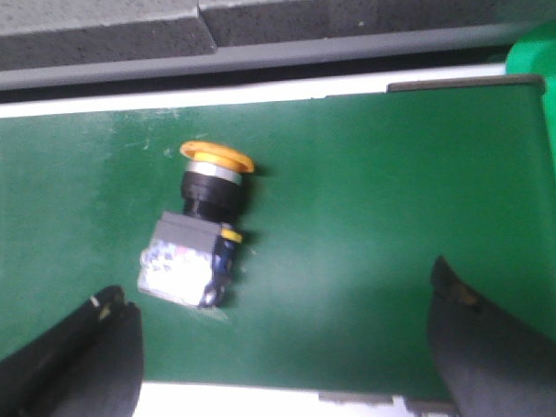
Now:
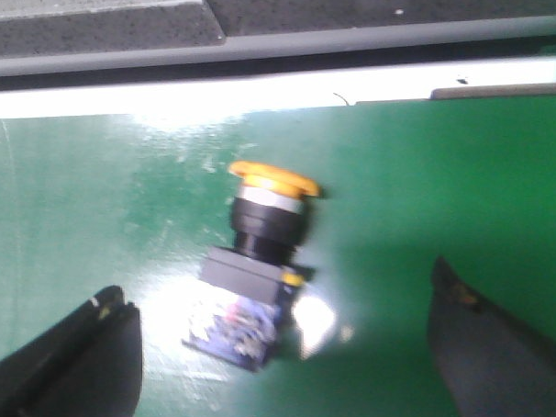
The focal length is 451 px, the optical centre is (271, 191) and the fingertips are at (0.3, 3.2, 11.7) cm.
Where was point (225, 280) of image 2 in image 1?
[174, 237]
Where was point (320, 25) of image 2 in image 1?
[297, 36]
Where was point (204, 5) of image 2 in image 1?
[199, 18]
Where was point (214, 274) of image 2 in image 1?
[165, 232]
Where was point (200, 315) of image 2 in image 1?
[153, 265]
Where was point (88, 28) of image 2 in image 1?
[101, 39]
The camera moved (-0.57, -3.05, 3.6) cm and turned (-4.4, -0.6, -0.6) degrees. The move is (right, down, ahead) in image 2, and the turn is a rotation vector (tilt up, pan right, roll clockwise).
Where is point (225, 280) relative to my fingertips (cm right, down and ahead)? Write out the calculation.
Same point in image 1: (174, 237)
Lens distortion: small
Corrected for the turn = (174, 237) rotated by (4.4, 0.6, 0.6) degrees = (179, 201)
Disparity in y = 201 − 280 = -79 px
Pixels from centre = 201 − 191 = 10 px
Depth = (focal length × move down − pixels from centre × move ahead) / disparity = (451 × (-3.05) − 10 × 3.6) / (-79) = (-1375.55 − 36) / (-79) = -1411.55 / (-79) = 17.9 cm
Right of the camera = (x − centre x) × depth / focal length = (225 − 271) × 17.9 / 451 = -1.8 cm
Down from the camera = (y − centre y) × depth / focal length = (280 − 191) × 17.9 / 451 = 3.5 cm
Offset = (right, down, depth) − fingertips = (-1.8, 3.5, 17.9) − (0.3, 3.2, 11.7) = (-2.1, 0.3, 6.2) cm
Between the fingers? no
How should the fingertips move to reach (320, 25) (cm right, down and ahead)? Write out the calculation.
Same point in image 1: (297, 36)
Lens distortion: small
Corrected for the turn = (297, 36) rotated by (4.4, 0.6, 0.6) degrees = (304, -4)
Disparity in y = -4 − 25 = -29 px
Pixels from centre = -4 − 191 = -195 px
Depth = (focal length × move down − pixels from centre × move ahead) / disparity = (451 × (-3.05) − (-195) × 3.6) / (-29) = (-1375.55 − (-702)) / (-29) = -673.55 / (-29) = 23.2 cm
Right of the camera = (x − centre x) × depth / focal length = (320 − 271) × 23.2 / 451 = 2.5 cm
Down from the camera = (y − centre y) × depth / focal length = (25 − 191) × 23.2 / 451 = -8.5 cm
Offset = (right, down, depth) − fingertips = (2.5, -8.5, 23.2) − (0.3, 3.2, 11.7) = (2.2, -11.7, 11.5) cm
Between the fingers? no
